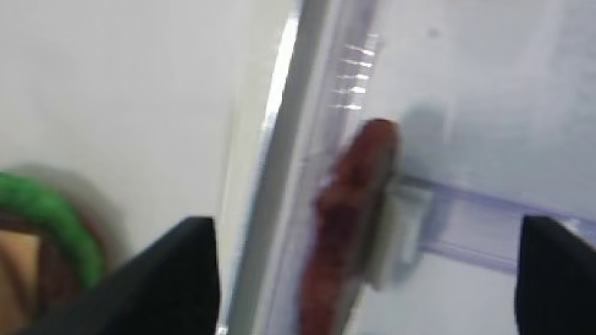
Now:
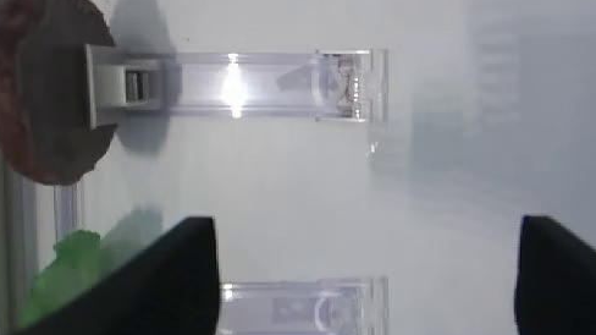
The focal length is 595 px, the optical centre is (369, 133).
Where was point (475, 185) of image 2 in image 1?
out of view
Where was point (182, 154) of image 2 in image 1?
[430, 293]
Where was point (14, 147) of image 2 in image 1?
[320, 330]
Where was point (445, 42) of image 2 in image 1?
out of view
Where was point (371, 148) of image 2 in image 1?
out of view
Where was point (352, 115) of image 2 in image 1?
out of view
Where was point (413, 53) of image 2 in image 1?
out of view
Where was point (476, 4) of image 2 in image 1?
out of view
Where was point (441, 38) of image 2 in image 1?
out of view
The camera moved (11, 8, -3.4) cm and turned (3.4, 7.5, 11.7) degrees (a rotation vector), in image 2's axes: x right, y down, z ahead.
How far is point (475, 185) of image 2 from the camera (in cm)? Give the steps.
Match in image 1: out of view, so can't triangulate
Estimated depth ≈ 31.9 cm
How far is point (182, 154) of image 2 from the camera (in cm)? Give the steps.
Match in image 1: (430, 293)
Lens distortion: small
Corrected for the turn = (430, 293) rotated by (-3.4, -7.5, -11.7) degrees = (388, 322)
Parallax in x = 388 - 182 = 206 px
Pixels from centre = 388 - 369 = 19 px
Depth = (focal length · move right - pixels from centre · move ahead) / parallax = (595 · 11 - 19 · (-3.4)) / 206 = (6545 - (-64.6)) / 206 = 6609.6 / 206 = 32.1 cm
